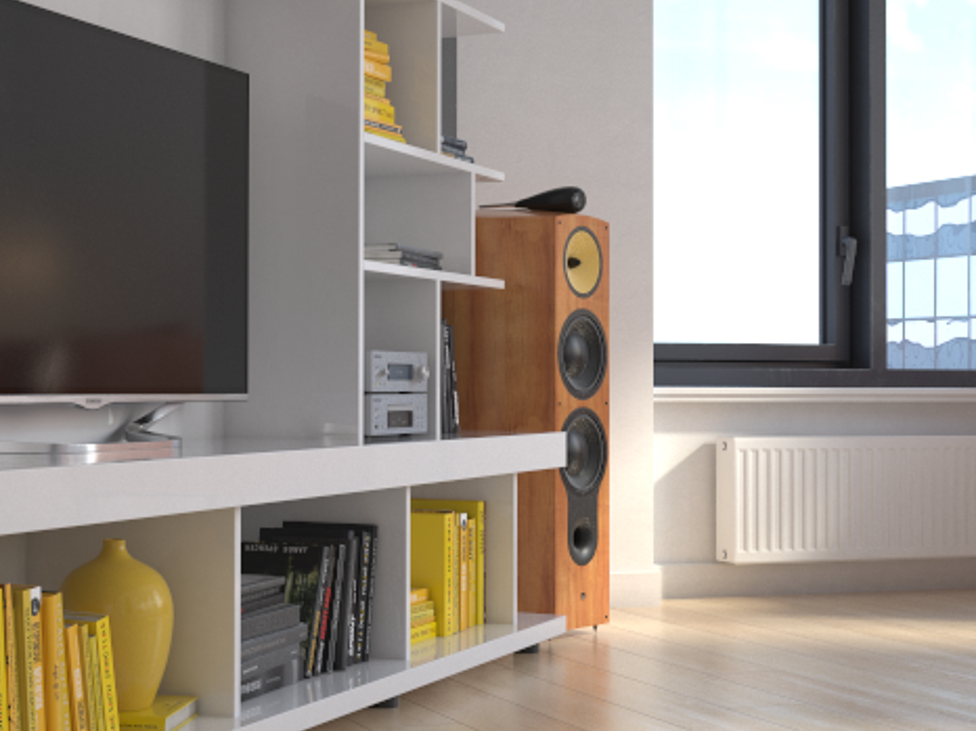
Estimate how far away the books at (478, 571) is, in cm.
416.0
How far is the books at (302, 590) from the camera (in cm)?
343.4
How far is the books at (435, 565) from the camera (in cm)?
397.5
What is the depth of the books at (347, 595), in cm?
360.0
